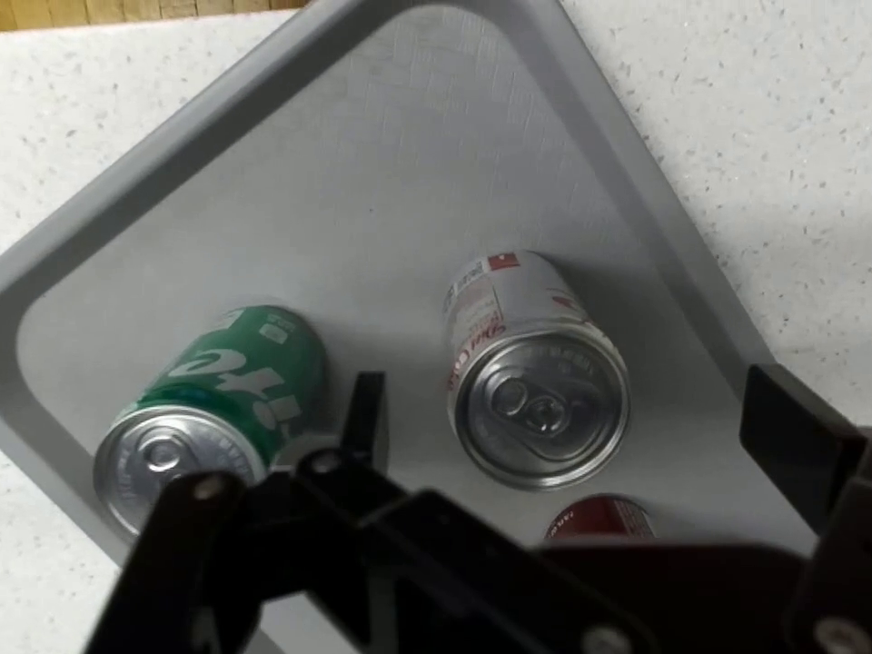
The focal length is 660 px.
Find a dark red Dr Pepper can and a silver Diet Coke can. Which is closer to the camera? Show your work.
Dark red Dr Pepper can: pixel (601, 518), depth ≈ 30.5 cm
Silver Diet Coke can: pixel (517, 304), depth ≈ 21.3 cm
Comparison: 21.3 < 30.5
Closer to the camera: silver Diet Coke can
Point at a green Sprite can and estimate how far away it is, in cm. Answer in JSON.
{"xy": [254, 362], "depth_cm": 23.6}
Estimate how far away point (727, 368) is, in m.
0.303
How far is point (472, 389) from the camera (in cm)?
19.7
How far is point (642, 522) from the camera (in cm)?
31.1
